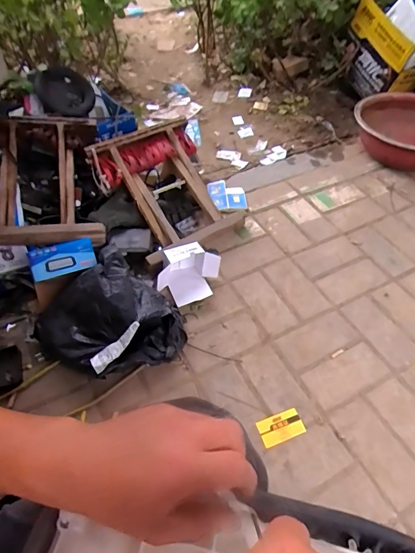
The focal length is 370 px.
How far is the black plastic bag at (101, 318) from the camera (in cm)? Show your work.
Edge pixels: (79, 274), (169, 362)
Physical span: about 28.0 cm
Apparent span = sqrt((169 - 79)^2 + (362 - 274)^2) = 126 px
Distance from the camera = focal length * physical span / apparent span = 370 * 28.0 / 126 = 82.2 cm
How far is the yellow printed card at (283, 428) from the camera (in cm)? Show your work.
Edge pixels: (260, 436), (301, 419)
Physical span: about 8.8 cm
Apparent span = sqrt((301 - 260)^2 + (436 - 419)^2) = 44 px
Distance from the camera = focal length * physical span / apparent span = 370 * 8.8 / 44 = 74.0 cm
